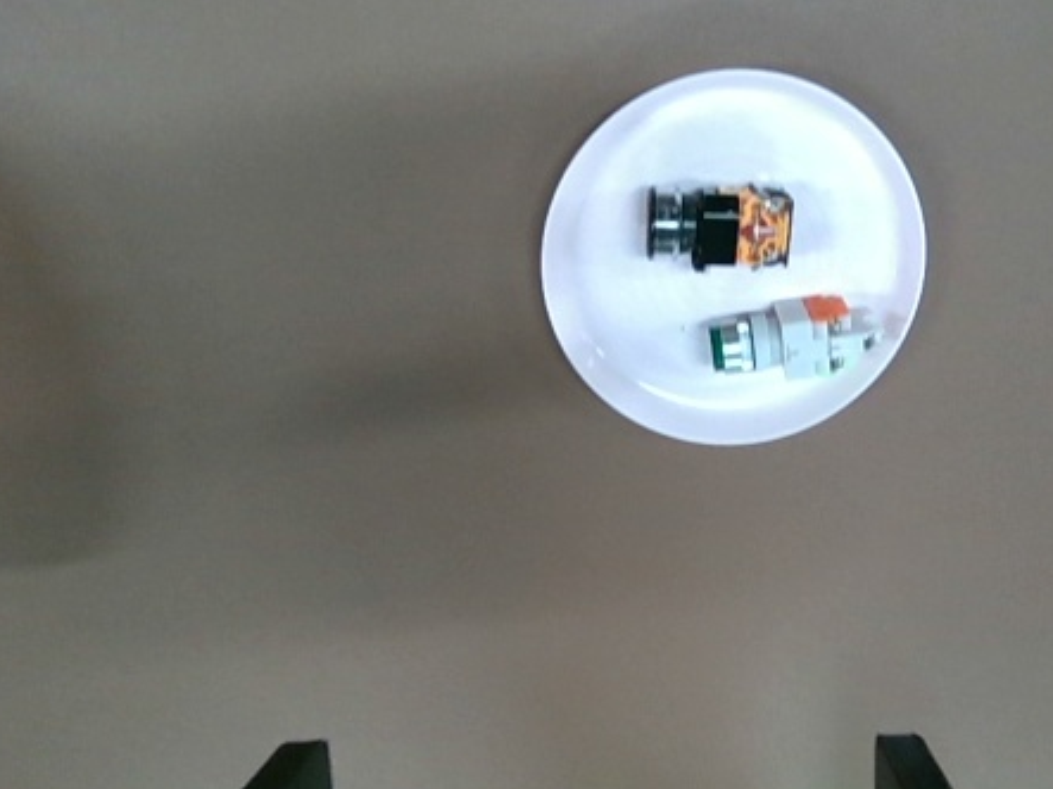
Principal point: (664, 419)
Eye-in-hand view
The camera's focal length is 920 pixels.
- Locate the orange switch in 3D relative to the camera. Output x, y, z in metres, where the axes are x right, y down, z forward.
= (0.023, -0.089, 0.426)
